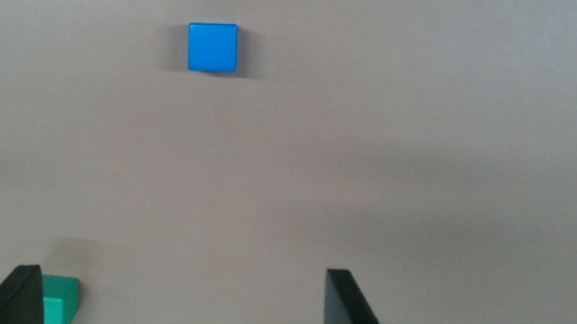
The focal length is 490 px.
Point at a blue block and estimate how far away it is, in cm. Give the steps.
Position in the image: (213, 40)
Edge pixels: (188, 46), (237, 48)
Size in pixels = √((237 - 188)² + (48 - 46)²) = 49 px
Actual size ≈ 5.0 cm
Distance from the camera = focal length × actual size / size in pixels = 490 × 5.0 / 49 = 50.0 cm
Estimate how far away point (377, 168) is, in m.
0.56
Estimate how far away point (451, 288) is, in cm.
57.9
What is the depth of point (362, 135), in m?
0.56
